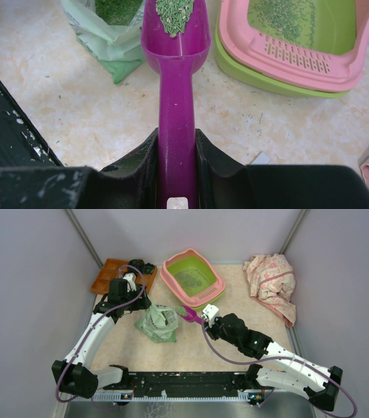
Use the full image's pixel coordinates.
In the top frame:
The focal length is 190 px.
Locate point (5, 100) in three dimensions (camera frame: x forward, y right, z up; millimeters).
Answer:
(317, -306, 9)

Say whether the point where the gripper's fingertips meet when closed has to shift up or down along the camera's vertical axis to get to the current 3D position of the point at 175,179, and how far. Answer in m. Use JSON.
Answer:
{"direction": "down", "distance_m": 0.019}

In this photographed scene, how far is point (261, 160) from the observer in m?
0.355

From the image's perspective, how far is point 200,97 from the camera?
37.3 cm

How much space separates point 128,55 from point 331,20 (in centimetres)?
46.3

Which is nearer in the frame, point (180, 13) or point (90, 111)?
point (180, 13)

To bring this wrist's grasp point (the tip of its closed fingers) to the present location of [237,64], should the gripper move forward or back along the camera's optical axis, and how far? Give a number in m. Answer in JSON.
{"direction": "forward", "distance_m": 0.162}

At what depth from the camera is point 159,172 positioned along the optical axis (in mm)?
104

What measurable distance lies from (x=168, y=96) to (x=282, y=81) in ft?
0.844

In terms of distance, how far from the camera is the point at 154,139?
114 millimetres

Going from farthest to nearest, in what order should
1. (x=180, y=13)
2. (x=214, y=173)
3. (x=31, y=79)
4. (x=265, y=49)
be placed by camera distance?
(x=31, y=79) → (x=265, y=49) → (x=180, y=13) → (x=214, y=173)

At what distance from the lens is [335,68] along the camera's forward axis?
0.315 metres

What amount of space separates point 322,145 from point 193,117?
39.3 centimetres

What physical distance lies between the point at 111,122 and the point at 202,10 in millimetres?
247

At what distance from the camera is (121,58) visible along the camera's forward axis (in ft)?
1.066

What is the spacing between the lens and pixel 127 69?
1.139 ft

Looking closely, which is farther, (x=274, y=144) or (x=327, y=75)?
(x=274, y=144)

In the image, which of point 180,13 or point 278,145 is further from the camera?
point 278,145

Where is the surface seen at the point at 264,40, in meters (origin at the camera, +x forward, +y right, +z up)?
(0.308, 0.130, 0.107)

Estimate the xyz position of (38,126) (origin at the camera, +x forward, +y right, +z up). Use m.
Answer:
(0.316, -0.247, -0.035)

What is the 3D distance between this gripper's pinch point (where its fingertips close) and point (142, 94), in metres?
0.225

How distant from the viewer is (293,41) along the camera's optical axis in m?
0.438

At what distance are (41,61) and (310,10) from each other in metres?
0.617

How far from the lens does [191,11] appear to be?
179 millimetres

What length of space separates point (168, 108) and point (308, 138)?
1.257 ft

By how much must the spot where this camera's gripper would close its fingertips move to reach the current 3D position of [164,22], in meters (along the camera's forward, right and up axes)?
(0.029, -0.015, 0.099)

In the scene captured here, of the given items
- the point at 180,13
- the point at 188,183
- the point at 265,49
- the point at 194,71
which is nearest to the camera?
the point at 188,183
